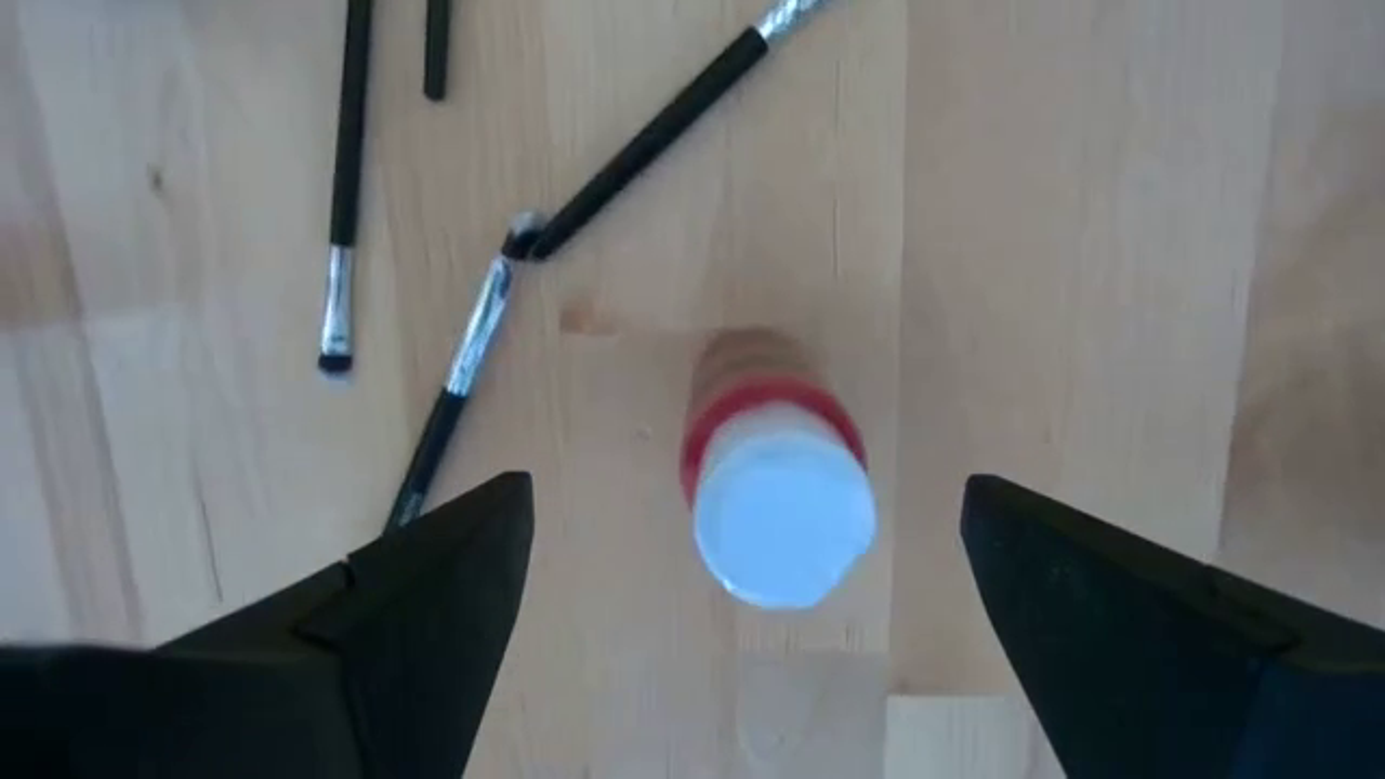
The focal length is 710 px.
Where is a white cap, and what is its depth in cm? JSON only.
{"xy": [786, 498], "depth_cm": 10.1}
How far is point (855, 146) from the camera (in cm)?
18.4
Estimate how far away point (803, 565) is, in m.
0.103
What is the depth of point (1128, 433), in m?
0.197
